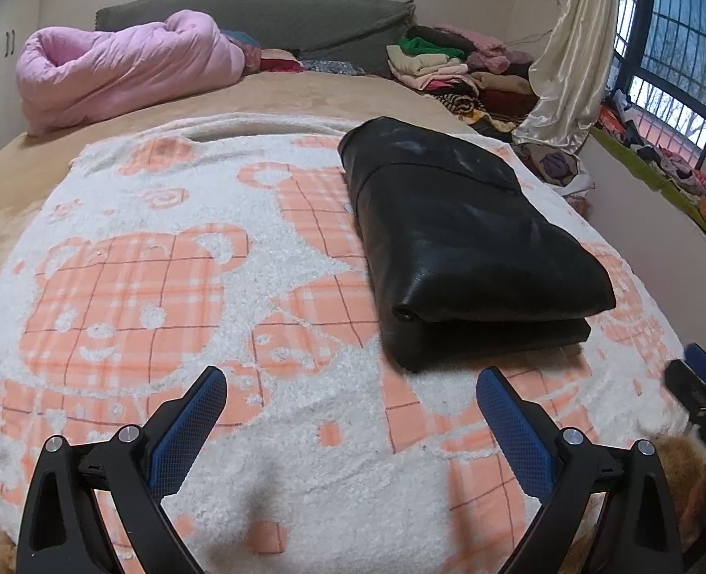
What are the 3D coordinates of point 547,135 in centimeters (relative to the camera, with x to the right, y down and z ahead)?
(118.5, -92.3, 142.7)

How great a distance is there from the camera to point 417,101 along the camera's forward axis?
109.9cm

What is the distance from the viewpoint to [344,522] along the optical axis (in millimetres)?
129

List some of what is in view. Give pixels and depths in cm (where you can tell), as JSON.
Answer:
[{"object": "cream curtain", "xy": [570, 69], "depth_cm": 113.2}, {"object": "grey headboard", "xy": [261, 14]}, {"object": "black leather-like garment", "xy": [459, 238], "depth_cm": 18.5}, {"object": "rolled pink quilt", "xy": [120, 69]}]

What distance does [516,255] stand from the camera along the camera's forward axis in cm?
18.1

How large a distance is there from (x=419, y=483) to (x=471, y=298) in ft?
0.37

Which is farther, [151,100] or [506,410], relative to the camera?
[151,100]

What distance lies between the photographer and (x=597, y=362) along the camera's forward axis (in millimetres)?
239

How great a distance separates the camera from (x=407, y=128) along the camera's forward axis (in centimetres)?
31.9

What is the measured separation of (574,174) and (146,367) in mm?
1837

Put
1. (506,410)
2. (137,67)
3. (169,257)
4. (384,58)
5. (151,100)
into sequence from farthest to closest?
(384,58), (151,100), (137,67), (169,257), (506,410)

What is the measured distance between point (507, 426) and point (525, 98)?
209.4 cm

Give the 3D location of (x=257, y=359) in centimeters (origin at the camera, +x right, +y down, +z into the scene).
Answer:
(-6.4, 4.8, 19.3)

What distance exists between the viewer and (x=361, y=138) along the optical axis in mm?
324

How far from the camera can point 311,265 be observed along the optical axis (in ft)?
0.89

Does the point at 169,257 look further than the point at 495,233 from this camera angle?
Yes

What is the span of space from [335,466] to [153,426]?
11.2cm

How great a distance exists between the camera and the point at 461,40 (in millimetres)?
1285
